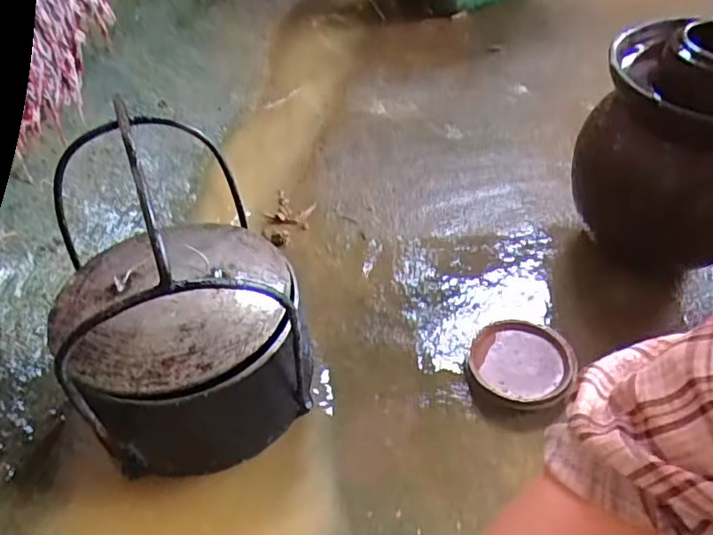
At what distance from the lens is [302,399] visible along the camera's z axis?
2.062ft

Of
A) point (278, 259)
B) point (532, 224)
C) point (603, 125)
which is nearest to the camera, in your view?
point (278, 259)

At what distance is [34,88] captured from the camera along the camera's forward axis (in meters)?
0.76

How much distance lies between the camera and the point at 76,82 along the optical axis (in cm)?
83.7

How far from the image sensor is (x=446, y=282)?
835mm

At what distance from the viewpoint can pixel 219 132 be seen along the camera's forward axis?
1146 mm

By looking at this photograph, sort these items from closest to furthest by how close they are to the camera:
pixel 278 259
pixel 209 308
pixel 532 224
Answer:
pixel 209 308, pixel 278 259, pixel 532 224

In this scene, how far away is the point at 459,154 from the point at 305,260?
1.144 ft

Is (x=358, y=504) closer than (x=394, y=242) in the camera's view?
Yes

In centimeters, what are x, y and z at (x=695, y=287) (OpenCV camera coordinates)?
(46.0, 2.7, 81.6)

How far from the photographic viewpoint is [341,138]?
3.729ft

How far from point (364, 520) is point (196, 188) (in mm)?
673

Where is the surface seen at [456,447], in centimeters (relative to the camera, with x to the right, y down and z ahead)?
(10.9, 19.8, 65.9)

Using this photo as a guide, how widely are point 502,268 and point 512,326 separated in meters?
0.12

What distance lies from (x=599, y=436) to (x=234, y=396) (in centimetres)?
39.6

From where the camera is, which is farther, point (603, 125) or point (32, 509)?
point (603, 125)

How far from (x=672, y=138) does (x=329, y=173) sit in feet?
1.89

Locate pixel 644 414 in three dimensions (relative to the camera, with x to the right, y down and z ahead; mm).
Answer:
(125, 64, 261)

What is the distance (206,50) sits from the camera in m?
1.31

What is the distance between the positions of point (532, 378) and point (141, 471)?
431 millimetres

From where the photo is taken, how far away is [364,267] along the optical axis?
2.926ft

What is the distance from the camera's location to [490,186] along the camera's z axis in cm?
98.2

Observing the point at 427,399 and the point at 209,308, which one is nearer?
the point at 209,308
